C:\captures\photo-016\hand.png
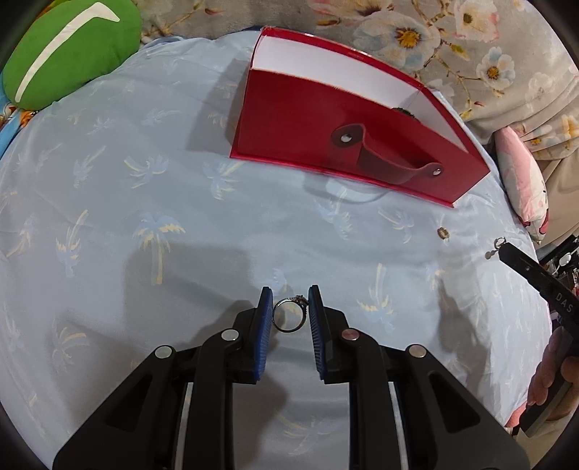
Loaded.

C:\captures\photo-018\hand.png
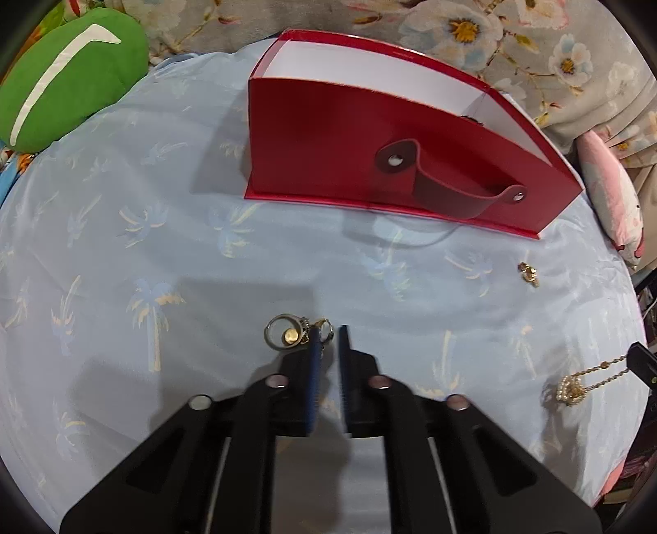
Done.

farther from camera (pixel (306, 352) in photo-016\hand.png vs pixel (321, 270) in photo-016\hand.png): Pixel (321, 270) in photo-016\hand.png.
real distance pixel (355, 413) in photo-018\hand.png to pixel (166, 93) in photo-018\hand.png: 16.7 inches.
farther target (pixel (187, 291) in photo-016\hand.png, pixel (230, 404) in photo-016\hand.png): Pixel (187, 291) in photo-016\hand.png.
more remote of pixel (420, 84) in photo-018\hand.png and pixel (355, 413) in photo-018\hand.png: Pixel (420, 84) in photo-018\hand.png.
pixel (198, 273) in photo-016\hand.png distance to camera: 5.6 inches.
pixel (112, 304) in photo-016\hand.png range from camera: 4.4 inches.
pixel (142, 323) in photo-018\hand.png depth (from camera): 4.6 inches.
